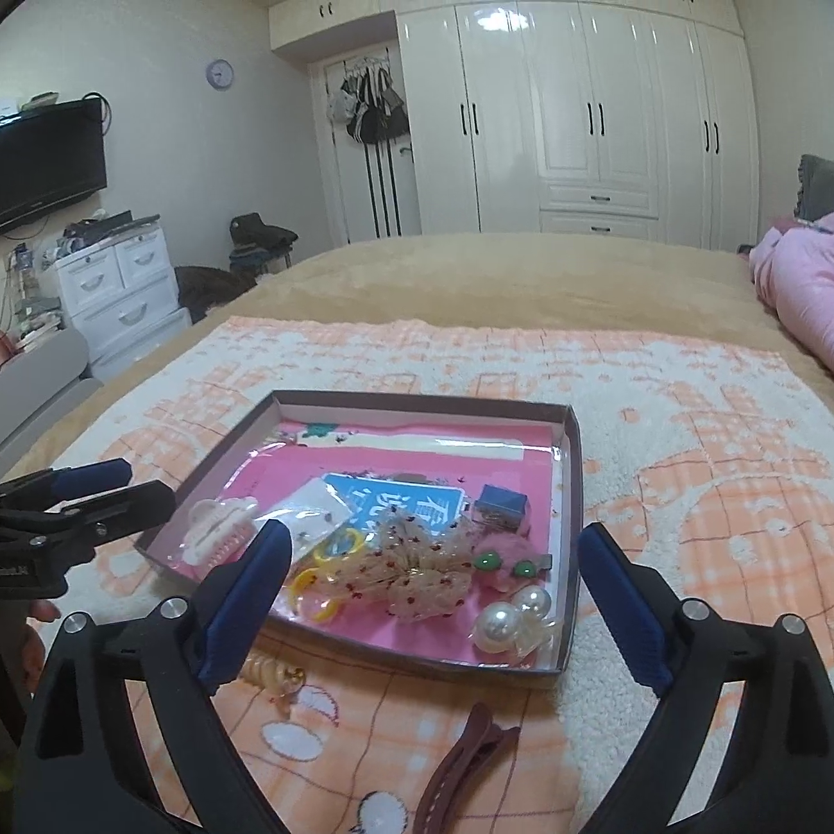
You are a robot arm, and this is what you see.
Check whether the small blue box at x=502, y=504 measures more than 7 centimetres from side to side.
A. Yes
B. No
B

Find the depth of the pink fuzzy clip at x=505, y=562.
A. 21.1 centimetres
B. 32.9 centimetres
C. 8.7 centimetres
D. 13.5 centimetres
A

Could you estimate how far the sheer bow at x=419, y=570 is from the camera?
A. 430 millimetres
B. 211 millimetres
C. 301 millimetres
B

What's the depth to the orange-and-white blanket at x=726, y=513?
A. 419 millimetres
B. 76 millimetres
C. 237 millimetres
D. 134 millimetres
C

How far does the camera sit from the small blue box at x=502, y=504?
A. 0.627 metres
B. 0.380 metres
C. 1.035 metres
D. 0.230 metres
D

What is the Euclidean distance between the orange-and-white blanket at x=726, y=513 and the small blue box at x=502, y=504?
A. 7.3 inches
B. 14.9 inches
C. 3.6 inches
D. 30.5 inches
A

